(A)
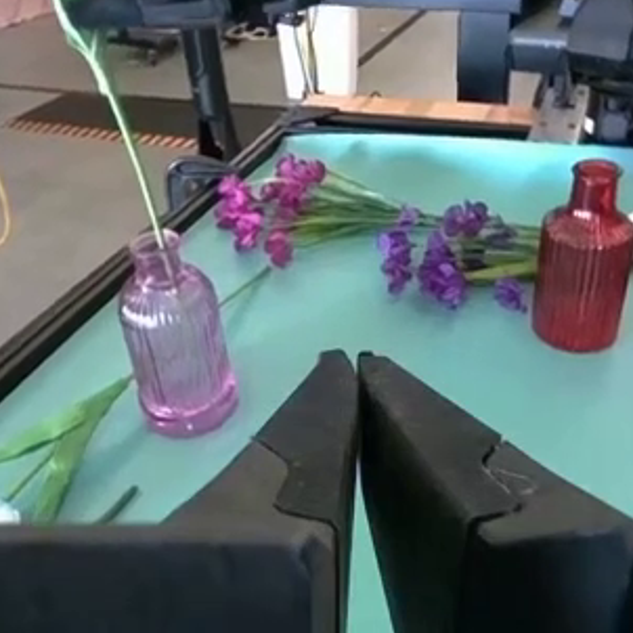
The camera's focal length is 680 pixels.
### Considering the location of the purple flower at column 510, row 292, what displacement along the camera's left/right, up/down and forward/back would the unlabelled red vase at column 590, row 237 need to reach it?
left by 2.4 cm / down by 3.8 cm / forward by 8.4 cm

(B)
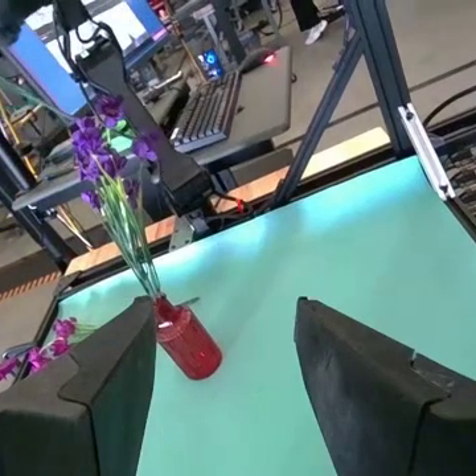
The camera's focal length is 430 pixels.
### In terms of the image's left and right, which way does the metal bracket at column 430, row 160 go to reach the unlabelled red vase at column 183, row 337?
left

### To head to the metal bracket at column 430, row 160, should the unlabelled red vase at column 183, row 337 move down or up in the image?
up

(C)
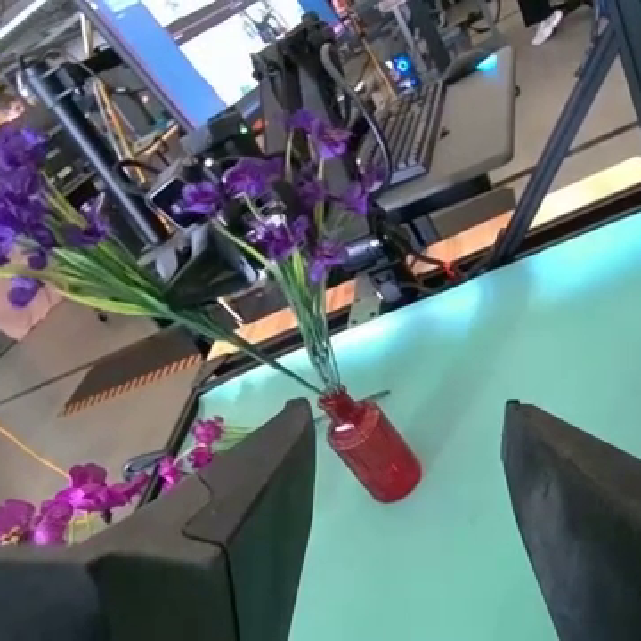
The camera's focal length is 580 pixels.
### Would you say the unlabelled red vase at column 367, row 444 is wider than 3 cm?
yes

